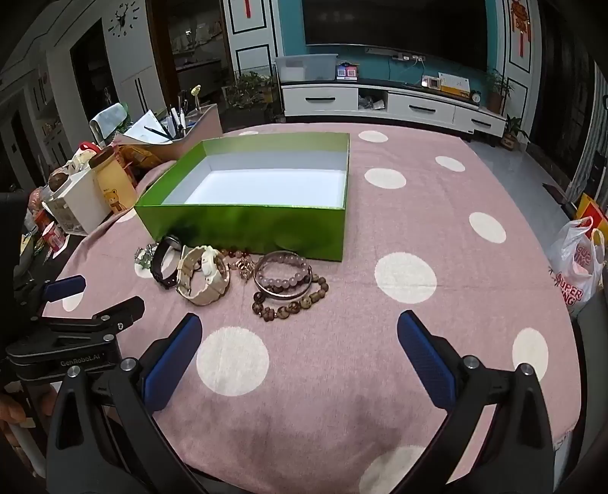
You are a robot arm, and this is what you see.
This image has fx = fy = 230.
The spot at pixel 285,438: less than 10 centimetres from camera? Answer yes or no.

no

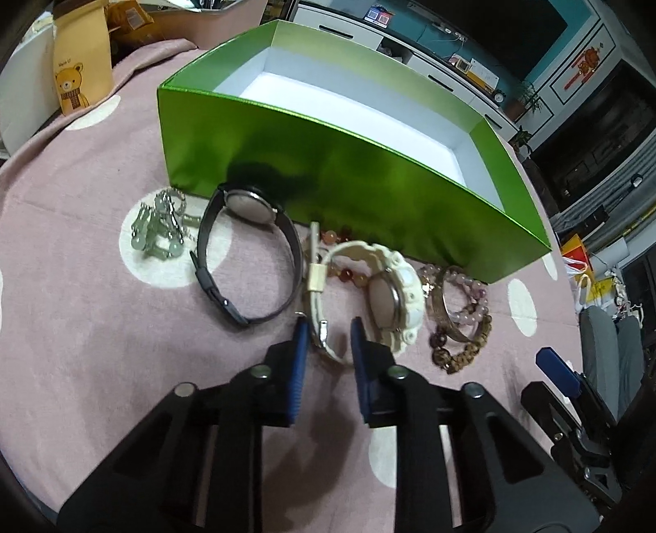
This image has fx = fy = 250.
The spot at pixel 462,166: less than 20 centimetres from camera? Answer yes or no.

no

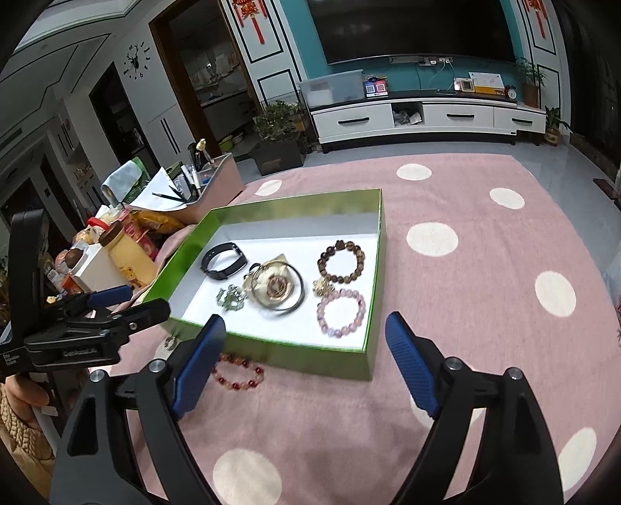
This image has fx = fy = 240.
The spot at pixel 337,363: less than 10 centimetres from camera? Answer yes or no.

no

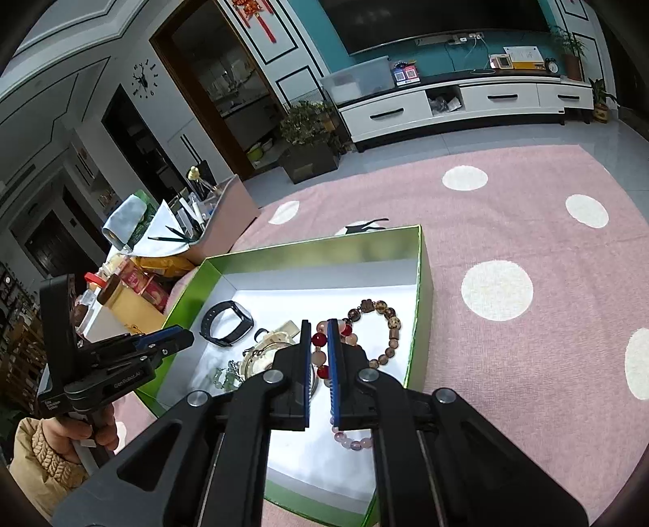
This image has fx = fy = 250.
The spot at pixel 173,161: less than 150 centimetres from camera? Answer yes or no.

no

